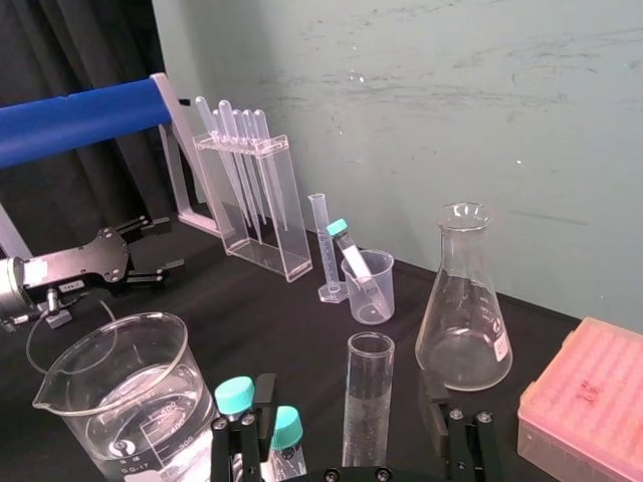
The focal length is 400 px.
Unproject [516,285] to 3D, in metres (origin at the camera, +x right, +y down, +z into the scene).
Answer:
(0.363, 0.073, 0.747)

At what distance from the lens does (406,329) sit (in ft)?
1.390

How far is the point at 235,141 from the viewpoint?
0.522m

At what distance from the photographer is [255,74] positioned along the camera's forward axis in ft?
3.436

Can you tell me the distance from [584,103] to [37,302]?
71.2 cm

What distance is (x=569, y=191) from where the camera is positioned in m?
0.606

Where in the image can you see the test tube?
(368, 412)

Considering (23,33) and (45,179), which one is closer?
(23,33)

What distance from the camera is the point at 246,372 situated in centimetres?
40.9

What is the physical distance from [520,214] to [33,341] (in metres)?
0.763

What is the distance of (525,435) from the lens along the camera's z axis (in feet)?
0.889

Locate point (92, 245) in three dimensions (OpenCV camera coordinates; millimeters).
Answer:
(-253, -2, 427)

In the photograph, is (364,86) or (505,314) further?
(364,86)

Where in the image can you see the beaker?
(120, 422)

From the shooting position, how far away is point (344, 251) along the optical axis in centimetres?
42.9

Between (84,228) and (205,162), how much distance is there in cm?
73.8

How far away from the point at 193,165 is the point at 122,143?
0.361m

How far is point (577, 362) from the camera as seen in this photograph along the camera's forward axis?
0.938ft

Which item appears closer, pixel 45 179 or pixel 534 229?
pixel 534 229
